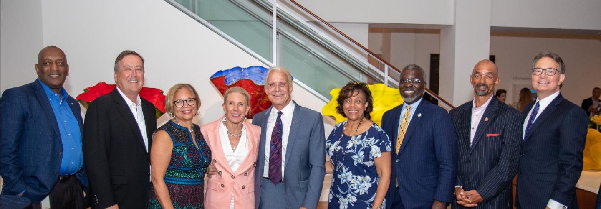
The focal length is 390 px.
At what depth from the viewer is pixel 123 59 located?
250 cm

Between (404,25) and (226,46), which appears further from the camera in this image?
(404,25)

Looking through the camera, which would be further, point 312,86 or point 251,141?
point 312,86

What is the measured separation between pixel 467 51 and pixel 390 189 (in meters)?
5.56

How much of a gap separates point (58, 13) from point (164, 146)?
3.40m

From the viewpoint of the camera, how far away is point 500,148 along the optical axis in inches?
95.7

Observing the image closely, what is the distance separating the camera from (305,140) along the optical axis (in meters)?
2.48

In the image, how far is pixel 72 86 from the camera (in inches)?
187

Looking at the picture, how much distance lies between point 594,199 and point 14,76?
5486mm

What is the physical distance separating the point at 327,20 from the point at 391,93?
3691mm

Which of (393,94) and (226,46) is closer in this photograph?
(393,94)

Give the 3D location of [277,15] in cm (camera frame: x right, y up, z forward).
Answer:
(-29, 113, 498)

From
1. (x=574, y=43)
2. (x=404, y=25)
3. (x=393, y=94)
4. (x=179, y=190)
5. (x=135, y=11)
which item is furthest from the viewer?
(x=574, y=43)

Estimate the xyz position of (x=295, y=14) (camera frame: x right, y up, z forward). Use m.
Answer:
(-0.07, 1.16, 5.08)

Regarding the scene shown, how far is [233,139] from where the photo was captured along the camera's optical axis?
8.09 ft

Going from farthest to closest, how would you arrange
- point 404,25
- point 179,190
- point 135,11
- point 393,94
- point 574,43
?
point 574,43 > point 404,25 > point 135,11 > point 393,94 > point 179,190

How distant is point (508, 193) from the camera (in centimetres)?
250

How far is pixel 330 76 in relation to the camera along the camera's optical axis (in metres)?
5.06

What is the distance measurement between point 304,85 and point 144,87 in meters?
2.05

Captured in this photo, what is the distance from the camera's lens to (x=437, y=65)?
9.77m

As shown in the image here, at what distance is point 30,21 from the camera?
4355mm

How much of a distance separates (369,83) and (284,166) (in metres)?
2.97

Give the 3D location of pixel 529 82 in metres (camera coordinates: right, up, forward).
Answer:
(5.66, 0.54, 9.75)
